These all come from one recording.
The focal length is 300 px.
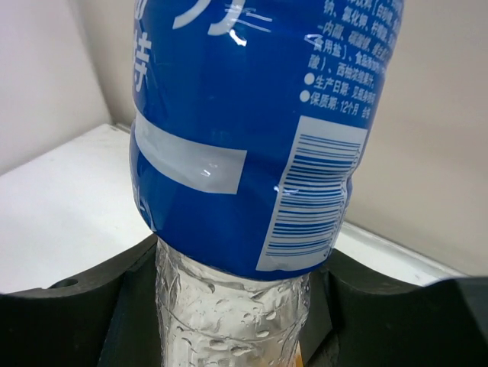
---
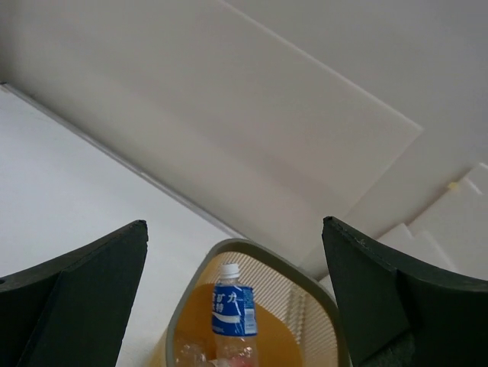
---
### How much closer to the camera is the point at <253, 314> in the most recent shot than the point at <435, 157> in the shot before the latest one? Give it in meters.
0.084

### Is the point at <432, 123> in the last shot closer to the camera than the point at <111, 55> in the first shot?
yep

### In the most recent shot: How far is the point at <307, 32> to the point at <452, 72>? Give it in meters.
0.321

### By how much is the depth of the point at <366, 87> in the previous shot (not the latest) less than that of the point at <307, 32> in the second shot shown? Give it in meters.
0.608

